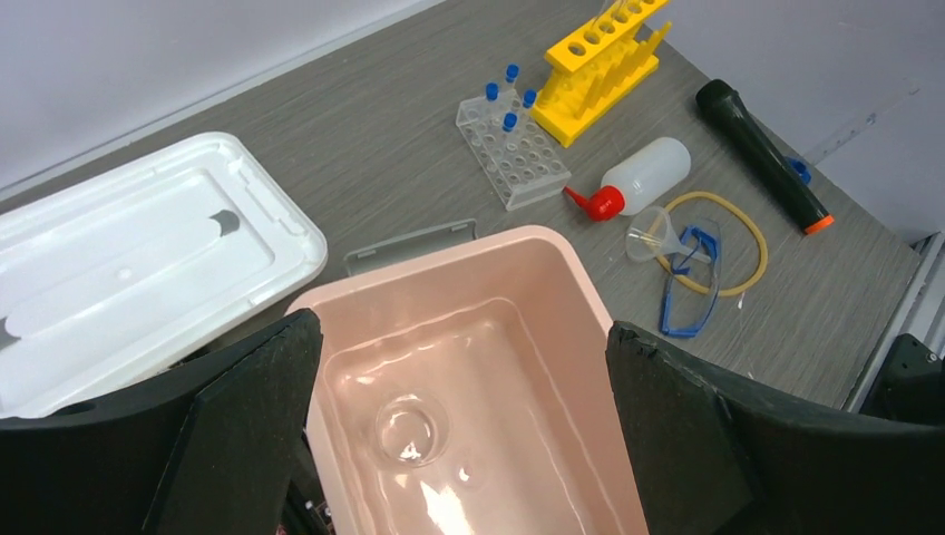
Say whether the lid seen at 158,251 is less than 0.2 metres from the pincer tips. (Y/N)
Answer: N
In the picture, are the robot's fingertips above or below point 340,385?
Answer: above
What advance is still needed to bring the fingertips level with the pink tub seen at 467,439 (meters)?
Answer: roughly 0.076 metres
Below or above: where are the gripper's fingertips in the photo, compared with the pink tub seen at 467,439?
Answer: above
